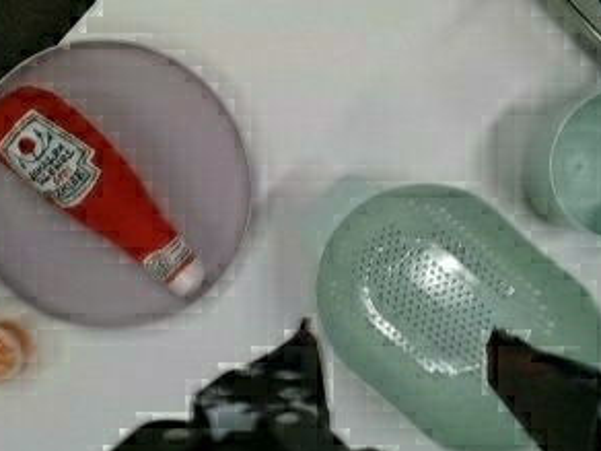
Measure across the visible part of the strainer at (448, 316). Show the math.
Actual span ≈ 17.6 cm
Endpoints: (381, 394), (519, 236)
Apparent span = √((519 - 381)² + (394 - 236)²) = 210 px
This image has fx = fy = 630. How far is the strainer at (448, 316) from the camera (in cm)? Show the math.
Depth = focal length · actual span / apparent span = 630 · 17.6 / 210 = 52.8 cm
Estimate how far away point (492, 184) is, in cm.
58.0
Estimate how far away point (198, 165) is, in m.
0.563
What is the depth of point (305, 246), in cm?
57.8
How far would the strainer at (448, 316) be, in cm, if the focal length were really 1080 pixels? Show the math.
Depth = focal length · actual span / apparent span = 1080 · 17.6 / 210 = 90.5 cm
